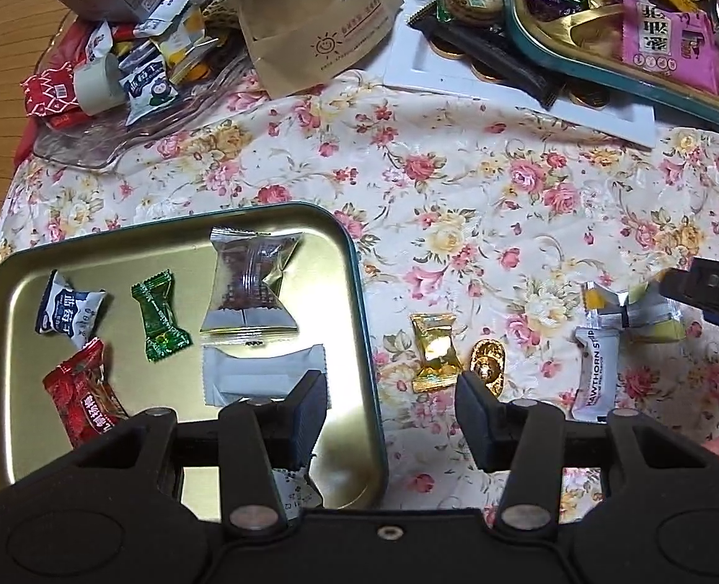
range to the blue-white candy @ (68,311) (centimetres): 28.7
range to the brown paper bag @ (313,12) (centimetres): 29.3
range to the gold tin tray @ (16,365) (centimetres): 29.9
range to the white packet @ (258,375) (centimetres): 27.8
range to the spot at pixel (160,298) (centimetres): 29.9
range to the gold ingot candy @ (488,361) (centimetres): 28.2
